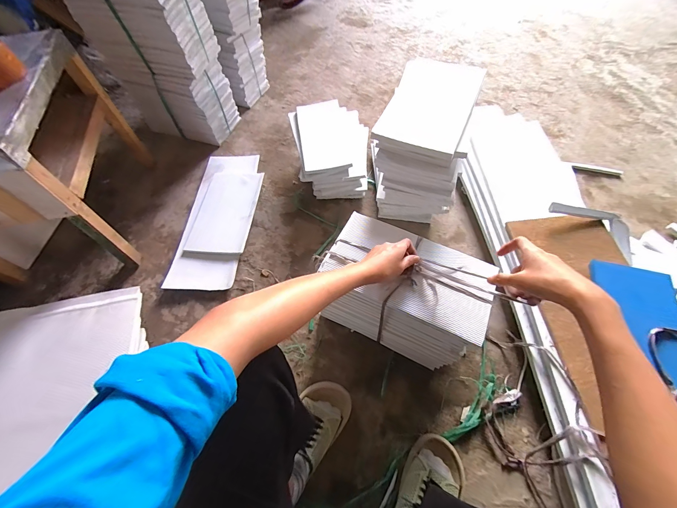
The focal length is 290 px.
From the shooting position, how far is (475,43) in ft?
4.33

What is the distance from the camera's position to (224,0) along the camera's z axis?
2.809 feet

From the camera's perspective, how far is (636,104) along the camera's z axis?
106.6cm

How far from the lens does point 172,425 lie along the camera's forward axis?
184 millimetres

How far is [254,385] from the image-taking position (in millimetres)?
314

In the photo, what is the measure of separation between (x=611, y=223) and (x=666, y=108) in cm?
76.6

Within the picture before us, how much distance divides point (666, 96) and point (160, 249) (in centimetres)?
182.6

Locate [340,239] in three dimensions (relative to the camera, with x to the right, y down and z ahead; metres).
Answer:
(0.004, -0.028, 0.556)

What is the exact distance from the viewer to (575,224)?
2.314ft

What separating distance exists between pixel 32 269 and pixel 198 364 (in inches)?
36.81

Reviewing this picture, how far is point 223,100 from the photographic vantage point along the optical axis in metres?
0.96

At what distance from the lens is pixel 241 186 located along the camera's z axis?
87.6 cm

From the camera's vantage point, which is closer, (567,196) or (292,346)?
(292,346)

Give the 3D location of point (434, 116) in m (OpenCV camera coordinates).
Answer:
(0.184, -0.264, 0.561)

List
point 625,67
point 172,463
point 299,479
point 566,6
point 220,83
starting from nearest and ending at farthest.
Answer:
1. point 172,463
2. point 299,479
3. point 220,83
4. point 625,67
5. point 566,6

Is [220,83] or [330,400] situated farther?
[220,83]

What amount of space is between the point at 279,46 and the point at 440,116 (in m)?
1.19

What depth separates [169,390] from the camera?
191 mm

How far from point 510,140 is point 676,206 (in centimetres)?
52.3

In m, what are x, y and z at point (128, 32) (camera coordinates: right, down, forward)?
(-0.553, -0.584, 0.769)

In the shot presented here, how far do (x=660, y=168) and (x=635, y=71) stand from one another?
56.3cm

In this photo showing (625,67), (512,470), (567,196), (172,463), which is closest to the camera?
(172,463)

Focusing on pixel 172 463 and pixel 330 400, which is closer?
pixel 172 463
